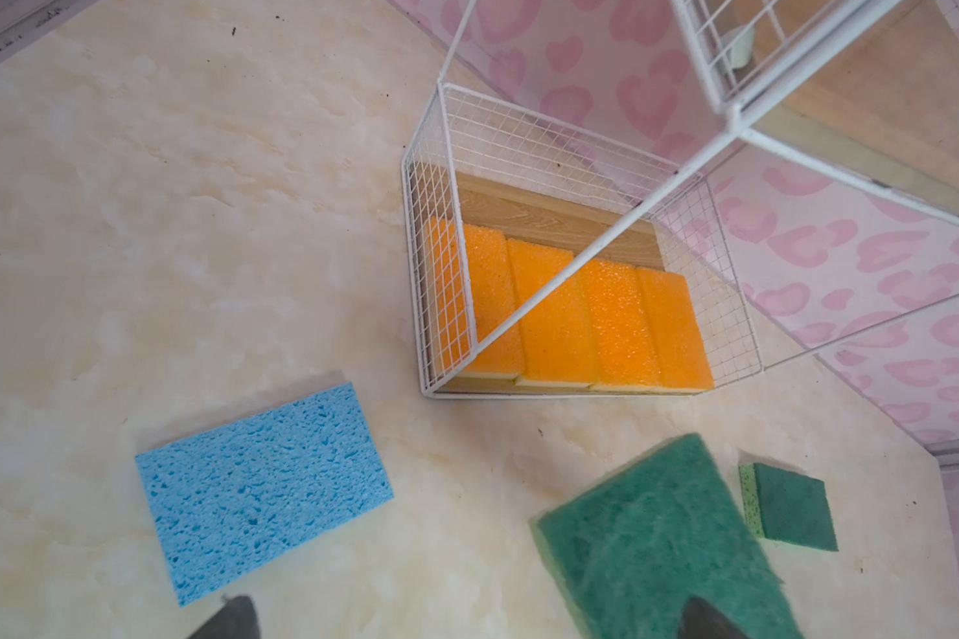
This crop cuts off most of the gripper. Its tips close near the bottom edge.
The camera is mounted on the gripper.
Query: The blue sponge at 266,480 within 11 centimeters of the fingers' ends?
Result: no
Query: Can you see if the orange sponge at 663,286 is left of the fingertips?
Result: no
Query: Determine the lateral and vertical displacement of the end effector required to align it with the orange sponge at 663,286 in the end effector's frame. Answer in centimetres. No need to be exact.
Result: right 21 centimeters / down 3 centimeters
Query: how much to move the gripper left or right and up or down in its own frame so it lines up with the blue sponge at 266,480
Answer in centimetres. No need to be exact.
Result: left 11 centimeters / down 7 centimeters
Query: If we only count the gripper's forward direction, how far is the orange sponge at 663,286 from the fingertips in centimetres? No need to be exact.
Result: 36 centimeters
